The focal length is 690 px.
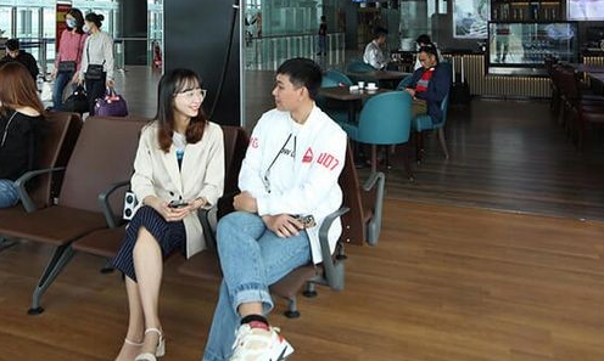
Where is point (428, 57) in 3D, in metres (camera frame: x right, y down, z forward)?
(1.57, -1.55, 8.72)

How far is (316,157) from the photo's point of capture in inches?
126

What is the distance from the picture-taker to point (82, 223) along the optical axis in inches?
147

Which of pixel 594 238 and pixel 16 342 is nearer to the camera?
pixel 16 342

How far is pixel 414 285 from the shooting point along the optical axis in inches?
162

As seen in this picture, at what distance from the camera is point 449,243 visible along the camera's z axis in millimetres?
4989

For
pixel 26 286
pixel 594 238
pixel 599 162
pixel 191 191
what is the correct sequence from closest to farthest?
1. pixel 191 191
2. pixel 26 286
3. pixel 594 238
4. pixel 599 162

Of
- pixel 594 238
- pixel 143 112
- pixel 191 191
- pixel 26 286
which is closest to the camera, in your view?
pixel 191 191

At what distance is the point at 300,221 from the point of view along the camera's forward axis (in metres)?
3.02

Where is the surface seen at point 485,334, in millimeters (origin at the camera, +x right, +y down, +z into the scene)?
(883, 746, 3428)

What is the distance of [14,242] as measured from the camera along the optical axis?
4889mm

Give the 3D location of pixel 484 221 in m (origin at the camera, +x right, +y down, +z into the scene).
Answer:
(1.45, 0.33, 5.61)

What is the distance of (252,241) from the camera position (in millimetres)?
2886

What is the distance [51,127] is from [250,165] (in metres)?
1.67

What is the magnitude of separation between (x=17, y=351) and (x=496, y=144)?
25.3 feet

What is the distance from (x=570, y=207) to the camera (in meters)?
6.10

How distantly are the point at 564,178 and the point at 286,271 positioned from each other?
519cm

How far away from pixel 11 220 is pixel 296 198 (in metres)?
1.71

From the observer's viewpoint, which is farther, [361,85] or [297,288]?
[361,85]

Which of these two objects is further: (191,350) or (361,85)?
(361,85)

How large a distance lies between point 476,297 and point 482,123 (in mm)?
8349

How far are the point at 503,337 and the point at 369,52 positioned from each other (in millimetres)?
9678

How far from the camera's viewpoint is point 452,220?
18.5 ft
